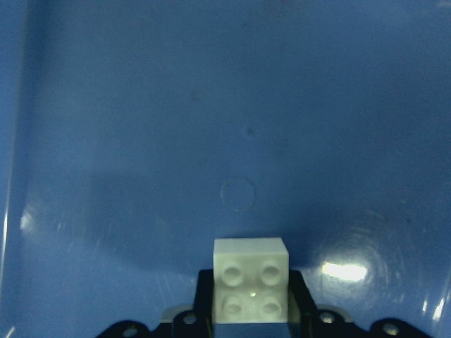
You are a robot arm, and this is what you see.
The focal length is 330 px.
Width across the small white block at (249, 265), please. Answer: The small white block at (249, 265) is approximately 3.1 centimetres in width.
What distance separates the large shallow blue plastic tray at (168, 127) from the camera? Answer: The large shallow blue plastic tray at (168, 127) sits 15.1 centimetres from the camera.
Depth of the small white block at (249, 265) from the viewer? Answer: Relative to the camera, the small white block at (249, 265) sits at a depth of 14.0 centimetres.
